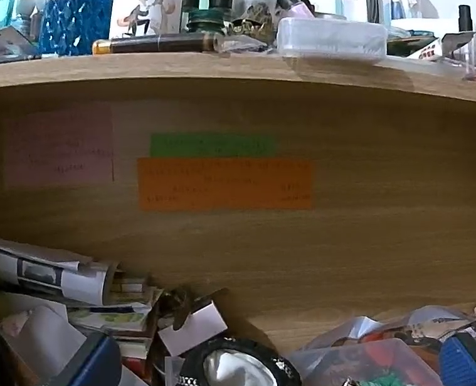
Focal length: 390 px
(1) Determine whether the spot at pixel column 65, row 341 is positioned farther from the camera than the spot at pixel column 414, row 267.
Solution: No.
(2) How far into the scene is the wooden shelf seen at column 217, row 74, counting from the camera? Use cm. Digits only.
Solution: 21.5
(3) Given the spot at pixel column 451, row 183 and the spot at pixel column 386, row 64, return the one farther from the camera.
Solution: spot at pixel column 451, row 183
(4) Measure the wooden shelf seen at column 217, row 74 to the spot at pixel column 28, row 22, straight line. Use cm. Digits only.
Solution: 26.0
